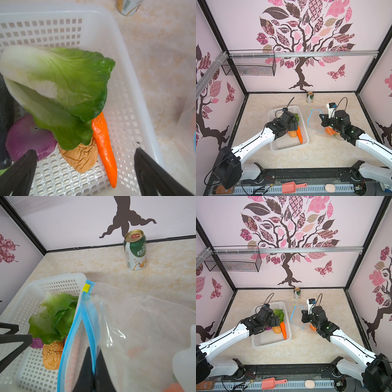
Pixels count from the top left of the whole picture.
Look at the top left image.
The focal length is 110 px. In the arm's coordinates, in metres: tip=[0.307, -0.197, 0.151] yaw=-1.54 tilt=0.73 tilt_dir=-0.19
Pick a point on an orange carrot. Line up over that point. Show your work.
Orange carrot: at (103, 144)
Spot straight below the gripper: (75, 144)
Offset right in the image ≈ 0.060 m
Offset up in the image ≈ -0.010 m
Image right, in the arm's axes = (cos(yaw), sin(yaw)) = (cos(-1.54), sin(-1.54)) = (0.031, -1.000)
Image up, in the arm's axes = (-sin(yaw), cos(yaw)) = (1.000, 0.031)
Move = offset right * image right + offset up * image up = 0.060 * (0.031, -1.000) + (-0.010) * (1.000, 0.031) = (-0.008, -0.060) m
Goal = tip + move = (0.307, -0.197) + (-0.008, -0.060) = (0.299, -0.257) m
Distance to move = sqrt((-0.008)^2 + (-0.060)^2) = 0.061 m
Lined up before moving (within 0.02 m)? 0.061 >= 0.02, so no
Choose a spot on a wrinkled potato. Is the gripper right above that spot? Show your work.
Wrinkled potato: at (81, 157)
Spot straight below the gripper: (75, 144)
Offset right in the image ≈ 0.014 m
Offset up in the image ≈ -0.024 m
Image right, in the arm's axes = (cos(yaw), sin(yaw)) = (cos(-1.54), sin(-1.54)) = (0.031, -1.000)
Image up, in the arm's axes = (-sin(yaw), cos(yaw)) = (1.000, 0.031)
Move = offset right * image right + offset up * image up = 0.014 * (0.031, -1.000) + (-0.024) * (1.000, 0.031) = (-0.024, -0.015) m
Goal = tip + move = (0.307, -0.197) + (-0.024, -0.015) = (0.283, -0.212) m
Distance to move = sqrt((-0.024)^2 + (-0.015)^2) = 0.028 m
Lined up (within 0.02 m)? 0.028 >= 0.02, so no
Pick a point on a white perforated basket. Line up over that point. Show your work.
White perforated basket: at (125, 56)
Spot straight below the gripper: (75, 144)
Offset right in the image ≈ 0.074 m
Offset up in the image ≈ 0.119 m
Image right, in the arm's axes = (cos(yaw), sin(yaw)) = (cos(-1.54), sin(-1.54)) = (0.031, -1.000)
Image up, in the arm's axes = (-sin(yaw), cos(yaw)) = (1.000, 0.031)
Move = offset right * image right + offset up * image up = 0.074 * (0.031, -1.000) + 0.119 * (1.000, 0.031) = (0.121, -0.070) m
Goal = tip + move = (0.307, -0.197) + (0.121, -0.070) = (0.428, -0.267) m
Distance to move = sqrt(0.121^2 + (-0.070)^2) = 0.140 m
Lined up before moving (within 0.02 m)? 0.140 >= 0.02, so no
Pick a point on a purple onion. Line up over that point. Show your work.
Purple onion: at (27, 137)
Spot straight below the gripper: (75, 144)
Offset right in the image ≈ -0.065 m
Offset up in the image ≈ 0.008 m
Image right, in the arm's axes = (cos(yaw), sin(yaw)) = (cos(-1.54), sin(-1.54)) = (0.031, -1.000)
Image up, in the arm's axes = (-sin(yaw), cos(yaw)) = (1.000, 0.031)
Move = offset right * image right + offset up * image up = -0.065 * (0.031, -1.000) + 0.008 * (1.000, 0.031) = (0.006, 0.065) m
Goal = tip + move = (0.307, -0.197) + (0.006, 0.065) = (0.313, -0.132) m
Distance to move = sqrt(0.006^2 + 0.065^2) = 0.065 m
Lined up before moving (within 0.02 m)? 0.065 >= 0.02, so no
